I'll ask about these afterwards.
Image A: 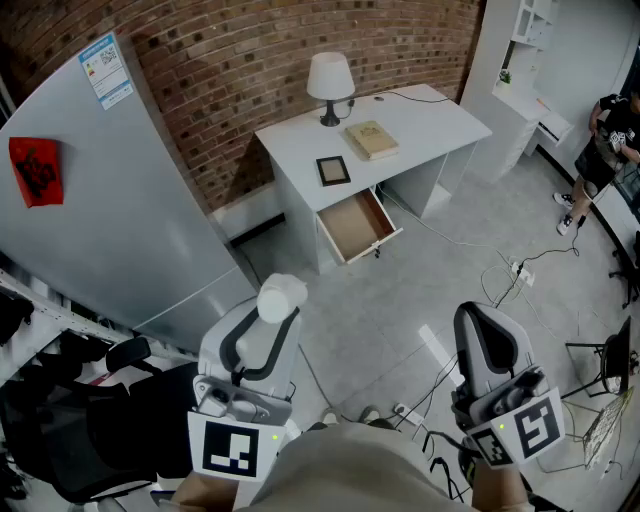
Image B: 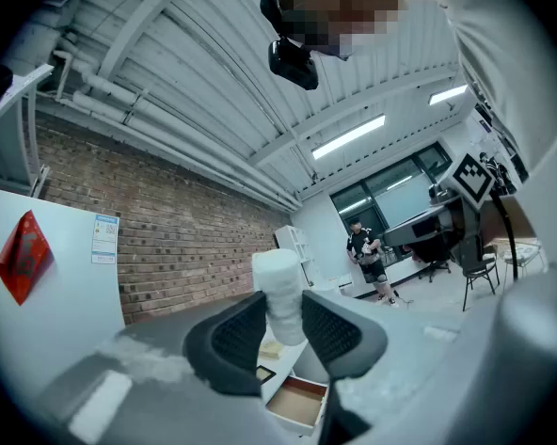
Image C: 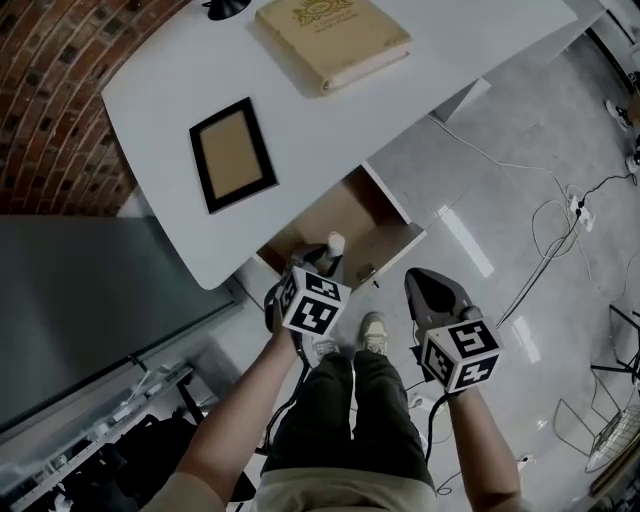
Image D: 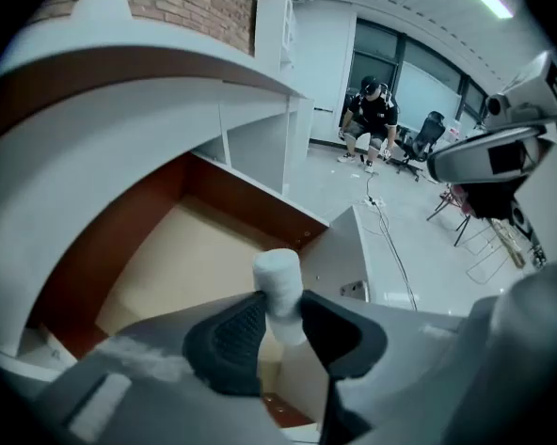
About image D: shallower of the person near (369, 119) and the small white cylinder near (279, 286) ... small white cylinder
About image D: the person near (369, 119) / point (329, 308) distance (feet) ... 7
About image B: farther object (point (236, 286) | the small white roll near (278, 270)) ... point (236, 286)
